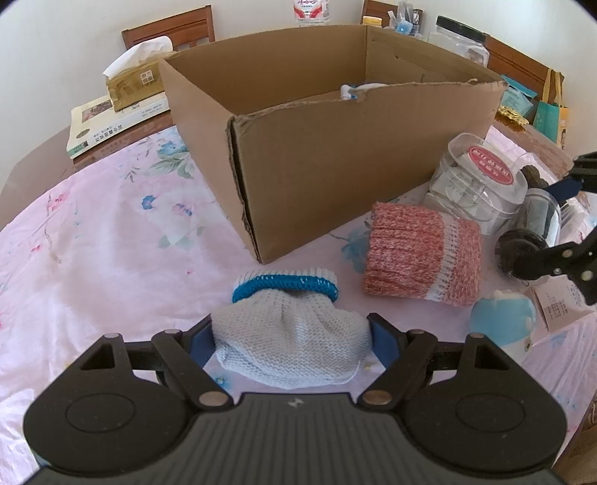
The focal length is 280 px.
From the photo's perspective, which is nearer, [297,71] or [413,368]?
[413,368]

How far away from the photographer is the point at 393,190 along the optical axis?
207 millimetres

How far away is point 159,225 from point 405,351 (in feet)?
0.67

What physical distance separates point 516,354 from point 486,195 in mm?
108

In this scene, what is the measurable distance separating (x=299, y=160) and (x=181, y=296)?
0.379 ft

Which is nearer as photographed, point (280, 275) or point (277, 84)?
point (280, 275)

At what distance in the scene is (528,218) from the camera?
15.6 centimetres

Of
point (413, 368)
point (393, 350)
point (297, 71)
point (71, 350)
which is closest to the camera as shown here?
point (413, 368)

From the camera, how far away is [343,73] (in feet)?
1.10

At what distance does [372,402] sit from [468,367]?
0.113 ft

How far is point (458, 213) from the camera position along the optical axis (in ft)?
0.62

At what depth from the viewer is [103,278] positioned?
0.18m

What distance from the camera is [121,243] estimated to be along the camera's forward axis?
0.20 metres

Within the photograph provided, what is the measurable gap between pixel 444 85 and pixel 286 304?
0.17 m

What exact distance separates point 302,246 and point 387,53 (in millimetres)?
312

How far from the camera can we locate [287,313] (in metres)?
0.13

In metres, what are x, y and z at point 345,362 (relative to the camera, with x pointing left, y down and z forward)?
(-0.023, 0.050, 0.116)

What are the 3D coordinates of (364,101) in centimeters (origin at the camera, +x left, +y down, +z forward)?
(-3.4, -7.3, 11.9)

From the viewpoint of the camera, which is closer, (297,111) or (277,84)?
(297,111)

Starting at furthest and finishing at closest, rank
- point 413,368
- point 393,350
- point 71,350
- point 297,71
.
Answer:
point 297,71
point 71,350
point 393,350
point 413,368

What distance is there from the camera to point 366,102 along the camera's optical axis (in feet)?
0.40

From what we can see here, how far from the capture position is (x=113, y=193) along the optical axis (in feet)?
0.78

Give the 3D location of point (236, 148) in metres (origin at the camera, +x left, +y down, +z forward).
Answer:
(0.025, -0.044, 0.112)
